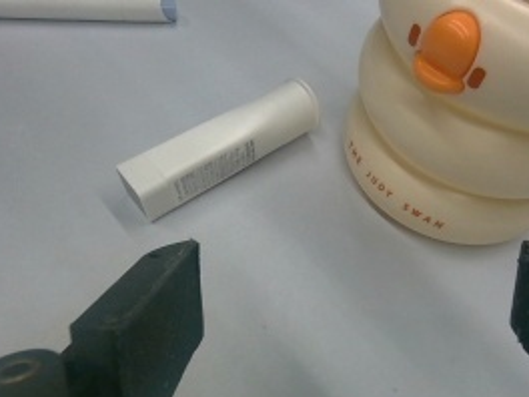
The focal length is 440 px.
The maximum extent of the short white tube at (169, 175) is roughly 9 centimeters.
